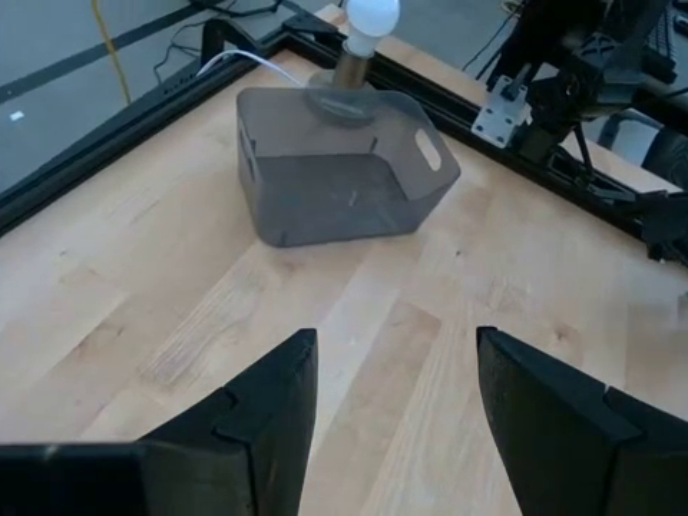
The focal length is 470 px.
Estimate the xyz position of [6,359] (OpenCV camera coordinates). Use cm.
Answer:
(-23.1, 6.9, 31.8)

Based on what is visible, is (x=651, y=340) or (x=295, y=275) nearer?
(x=295, y=275)

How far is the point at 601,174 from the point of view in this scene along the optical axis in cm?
62.6

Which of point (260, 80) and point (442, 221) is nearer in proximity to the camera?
point (442, 221)

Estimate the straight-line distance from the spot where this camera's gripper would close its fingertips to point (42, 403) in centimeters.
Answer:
30.1

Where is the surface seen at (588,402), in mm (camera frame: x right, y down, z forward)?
(36, 21, 68)

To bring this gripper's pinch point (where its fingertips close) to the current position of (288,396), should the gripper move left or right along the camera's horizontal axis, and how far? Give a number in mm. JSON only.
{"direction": "left", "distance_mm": 21}

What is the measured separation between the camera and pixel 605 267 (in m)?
0.542

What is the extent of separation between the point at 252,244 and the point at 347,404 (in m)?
0.169

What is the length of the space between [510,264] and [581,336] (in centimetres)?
10.1

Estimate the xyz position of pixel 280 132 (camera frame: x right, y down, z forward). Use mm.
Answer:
(-66, -131, 488)

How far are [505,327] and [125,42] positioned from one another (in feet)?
7.039

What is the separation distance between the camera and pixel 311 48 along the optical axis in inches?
25.01

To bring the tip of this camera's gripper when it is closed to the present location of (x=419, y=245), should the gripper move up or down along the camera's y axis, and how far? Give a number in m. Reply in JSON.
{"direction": "up", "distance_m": 0.033}

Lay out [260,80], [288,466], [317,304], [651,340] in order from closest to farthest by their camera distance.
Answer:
[288,466] < [317,304] < [651,340] < [260,80]

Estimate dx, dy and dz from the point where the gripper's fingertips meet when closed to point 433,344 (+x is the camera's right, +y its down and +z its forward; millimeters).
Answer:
(68, 58, 305)

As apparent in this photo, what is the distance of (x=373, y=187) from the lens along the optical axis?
52.0 centimetres

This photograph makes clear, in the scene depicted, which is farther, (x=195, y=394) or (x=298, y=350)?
(x=195, y=394)

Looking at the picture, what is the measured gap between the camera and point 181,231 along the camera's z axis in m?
0.419

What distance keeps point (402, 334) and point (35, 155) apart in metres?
1.557

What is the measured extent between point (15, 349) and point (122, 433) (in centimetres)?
9.9

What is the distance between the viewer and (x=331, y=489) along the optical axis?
0.320 meters

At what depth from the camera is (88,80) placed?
1.777m

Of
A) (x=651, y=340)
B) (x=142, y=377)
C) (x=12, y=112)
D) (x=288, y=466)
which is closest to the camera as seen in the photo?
(x=288, y=466)

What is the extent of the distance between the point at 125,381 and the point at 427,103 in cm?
50.5

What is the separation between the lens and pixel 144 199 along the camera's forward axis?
1.406ft

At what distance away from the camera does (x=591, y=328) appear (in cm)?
47.7
